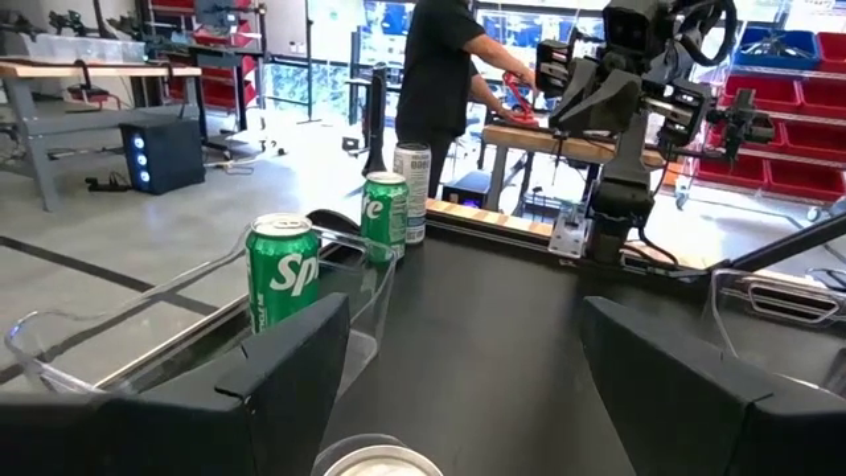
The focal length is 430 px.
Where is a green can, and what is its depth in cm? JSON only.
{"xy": [283, 242], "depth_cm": 38.1}
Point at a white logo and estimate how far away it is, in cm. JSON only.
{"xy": [295, 279], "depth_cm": 39.3}
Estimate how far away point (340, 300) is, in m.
0.099
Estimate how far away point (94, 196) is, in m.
2.871
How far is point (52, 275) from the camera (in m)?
1.968
